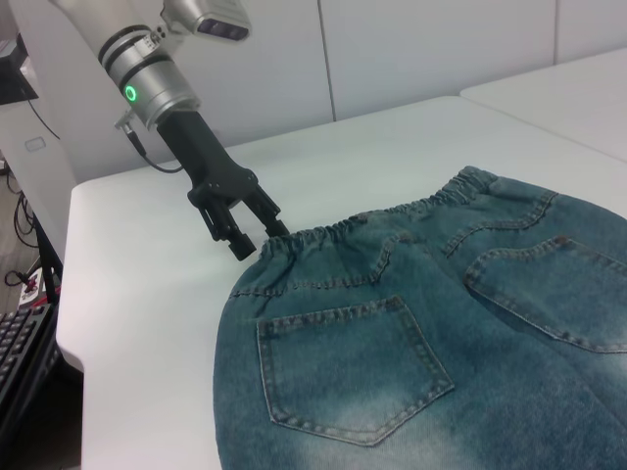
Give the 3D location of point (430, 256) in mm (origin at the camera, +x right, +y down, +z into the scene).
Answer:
(93, 16, 500)

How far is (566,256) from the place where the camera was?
474 millimetres

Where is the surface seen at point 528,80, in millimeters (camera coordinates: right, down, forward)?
(317, -237, 909)

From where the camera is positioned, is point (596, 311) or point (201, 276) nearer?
point (596, 311)

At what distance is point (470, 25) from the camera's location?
0.885 metres

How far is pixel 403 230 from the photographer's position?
0.541m

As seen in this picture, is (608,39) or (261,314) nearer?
(261,314)

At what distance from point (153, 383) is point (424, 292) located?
0.694ft

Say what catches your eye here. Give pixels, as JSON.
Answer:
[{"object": "keyboard", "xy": [20, 343]}]

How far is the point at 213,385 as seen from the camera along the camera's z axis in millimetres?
414

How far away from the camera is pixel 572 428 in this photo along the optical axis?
0.328 m

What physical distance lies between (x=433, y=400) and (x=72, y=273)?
0.394 metres

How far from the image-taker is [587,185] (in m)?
0.579

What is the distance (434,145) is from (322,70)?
0.217 meters

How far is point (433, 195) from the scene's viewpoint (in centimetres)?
59.6

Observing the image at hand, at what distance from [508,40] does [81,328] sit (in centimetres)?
74.3

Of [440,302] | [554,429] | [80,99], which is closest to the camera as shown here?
[554,429]

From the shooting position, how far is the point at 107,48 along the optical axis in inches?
19.18
